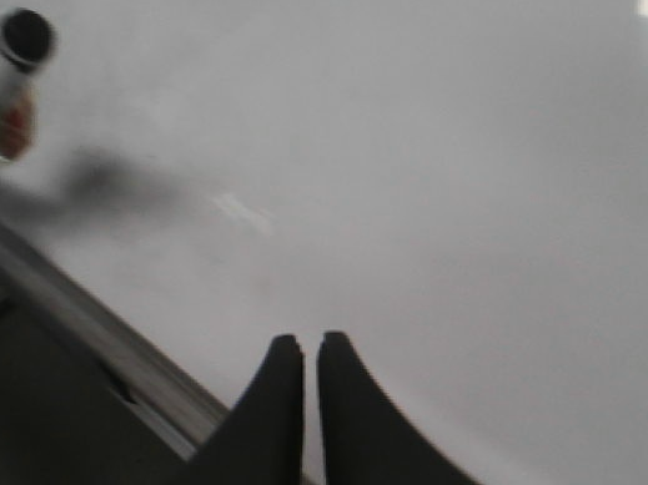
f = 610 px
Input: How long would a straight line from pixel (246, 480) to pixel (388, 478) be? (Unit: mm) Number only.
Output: 16
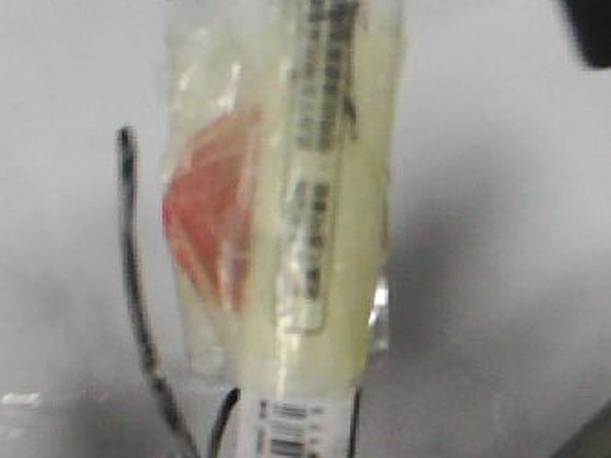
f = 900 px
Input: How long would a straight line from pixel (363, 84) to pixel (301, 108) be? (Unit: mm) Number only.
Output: 7
